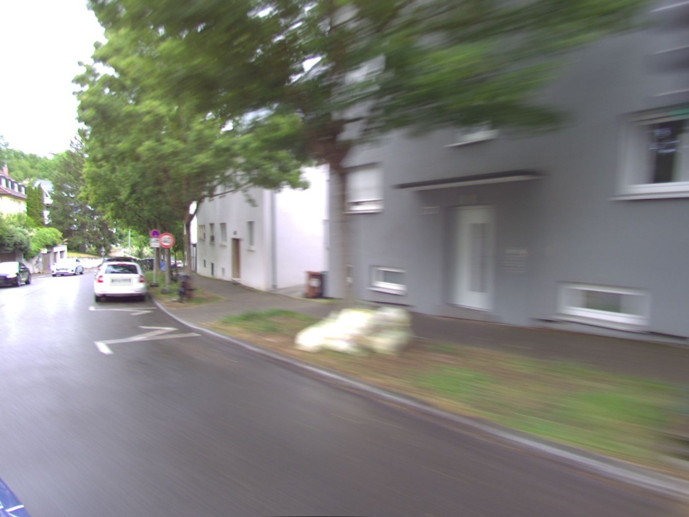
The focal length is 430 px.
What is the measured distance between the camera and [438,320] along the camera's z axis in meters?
8.74

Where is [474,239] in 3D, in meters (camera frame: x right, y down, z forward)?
(2.62, -0.37, 8.86)

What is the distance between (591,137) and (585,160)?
355 millimetres

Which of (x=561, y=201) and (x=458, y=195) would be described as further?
(x=458, y=195)

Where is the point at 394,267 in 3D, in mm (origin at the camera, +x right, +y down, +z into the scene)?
(1196, 207, 10575)

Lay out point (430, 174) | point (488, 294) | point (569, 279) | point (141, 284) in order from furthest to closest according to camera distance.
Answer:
point (141, 284) > point (430, 174) > point (488, 294) > point (569, 279)

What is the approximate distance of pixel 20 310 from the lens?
12.3 m

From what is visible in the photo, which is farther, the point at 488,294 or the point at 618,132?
the point at 488,294

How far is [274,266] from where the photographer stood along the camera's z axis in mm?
17590

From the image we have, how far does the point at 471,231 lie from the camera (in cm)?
888

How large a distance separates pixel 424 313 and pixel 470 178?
3.14 meters

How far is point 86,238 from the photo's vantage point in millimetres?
73402

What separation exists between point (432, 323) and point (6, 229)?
38352 millimetres

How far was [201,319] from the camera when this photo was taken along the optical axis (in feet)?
34.9

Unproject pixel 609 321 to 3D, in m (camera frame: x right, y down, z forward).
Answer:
(4.03, 0.94, 6.81)

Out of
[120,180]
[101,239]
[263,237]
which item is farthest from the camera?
[101,239]

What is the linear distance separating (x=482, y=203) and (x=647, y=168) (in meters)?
2.70

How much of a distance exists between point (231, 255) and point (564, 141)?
1881 centimetres

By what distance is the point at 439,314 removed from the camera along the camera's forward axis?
9340 millimetres

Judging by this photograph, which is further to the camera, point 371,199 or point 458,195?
point 371,199

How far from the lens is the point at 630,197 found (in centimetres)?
651

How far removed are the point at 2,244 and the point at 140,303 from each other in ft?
97.2

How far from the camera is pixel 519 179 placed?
7.78m
